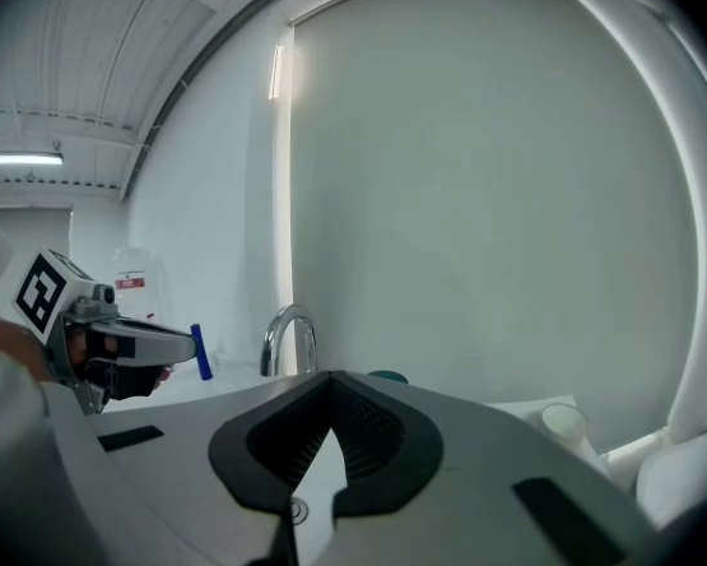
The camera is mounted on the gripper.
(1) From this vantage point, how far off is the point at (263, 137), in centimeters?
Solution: 49.5 cm.
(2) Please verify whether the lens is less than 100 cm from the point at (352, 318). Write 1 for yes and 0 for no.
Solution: 1
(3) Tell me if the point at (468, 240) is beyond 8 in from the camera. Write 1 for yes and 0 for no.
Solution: 1
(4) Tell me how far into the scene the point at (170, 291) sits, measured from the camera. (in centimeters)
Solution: 78.3 cm.
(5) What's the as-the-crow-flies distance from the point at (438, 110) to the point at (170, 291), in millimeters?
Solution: It's about 1380 mm.
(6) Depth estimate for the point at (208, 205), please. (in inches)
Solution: About 22.7 in from the camera.
